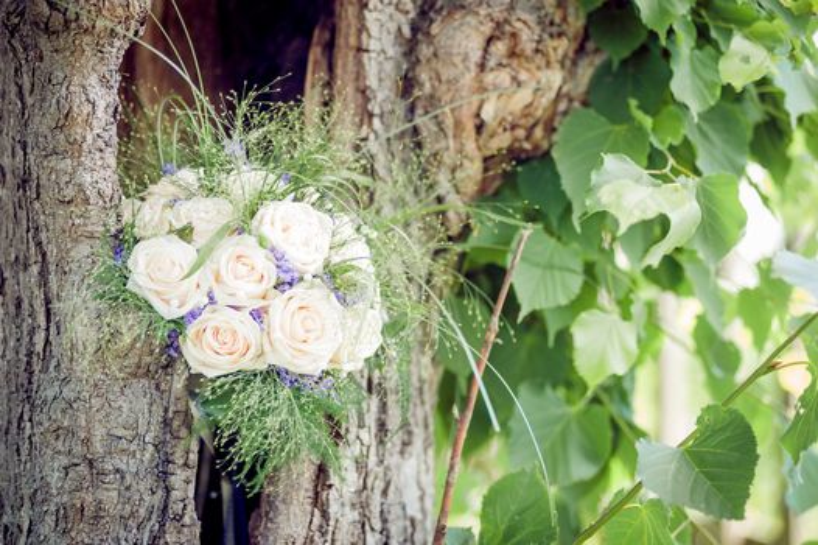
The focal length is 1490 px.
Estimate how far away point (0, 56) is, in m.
1.249
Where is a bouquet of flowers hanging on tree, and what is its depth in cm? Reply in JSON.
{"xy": [258, 279], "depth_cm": 119.2}
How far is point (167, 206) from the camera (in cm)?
123.4
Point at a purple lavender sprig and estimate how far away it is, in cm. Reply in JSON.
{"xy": [305, 382], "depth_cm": 123.7}
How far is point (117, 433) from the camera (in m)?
1.249
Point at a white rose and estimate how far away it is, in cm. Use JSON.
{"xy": [304, 329], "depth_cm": 118.8}
